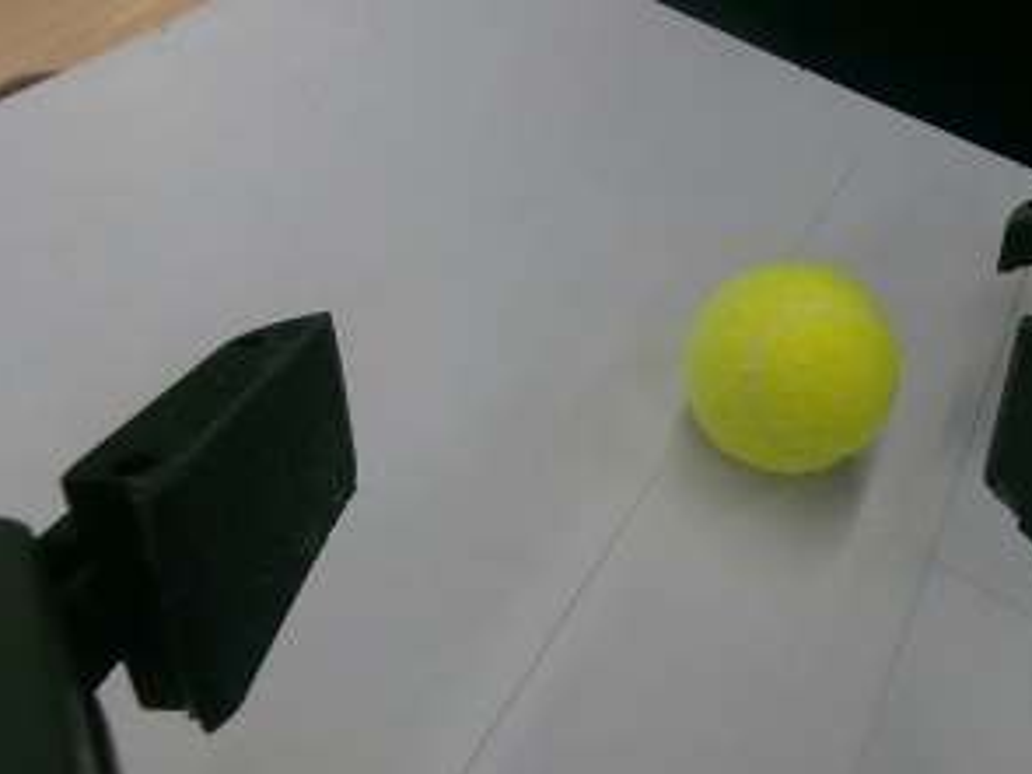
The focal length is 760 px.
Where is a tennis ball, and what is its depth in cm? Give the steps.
Pixel: (788, 358)
Edges: (687, 367), (897, 367)
Span in the image = 897 - 687 = 210 px
Actual span ≈ 6.3 cm
Distance from the camera = focal length · actual span / span in the image = 760 · 6.3 / 210 = 22.8 cm
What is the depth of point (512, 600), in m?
0.222
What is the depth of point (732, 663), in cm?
22.2
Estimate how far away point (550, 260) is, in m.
0.302
